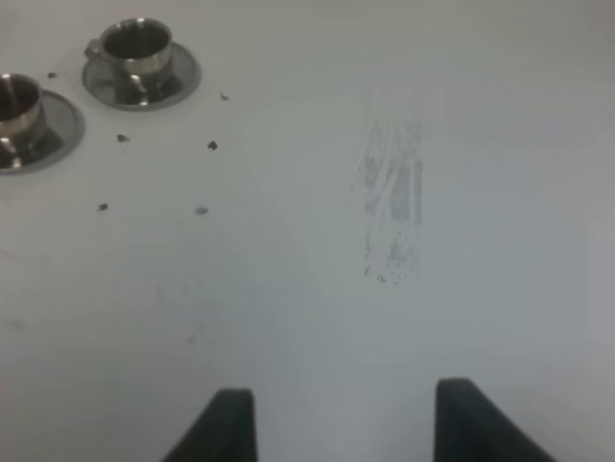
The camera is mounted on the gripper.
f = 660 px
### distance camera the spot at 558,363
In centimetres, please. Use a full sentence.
Measured from the camera, the spot at 558,363 is 40.3 cm away.

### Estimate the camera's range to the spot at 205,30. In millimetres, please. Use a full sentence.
The range from the camera to the spot at 205,30 is 636 mm.

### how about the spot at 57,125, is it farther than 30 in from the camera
no

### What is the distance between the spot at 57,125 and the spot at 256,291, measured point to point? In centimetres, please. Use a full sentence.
The spot at 57,125 and the spot at 256,291 are 22.3 cm apart.

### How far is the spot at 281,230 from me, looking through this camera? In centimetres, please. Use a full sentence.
The z-distance from the camera to the spot at 281,230 is 47.1 cm.

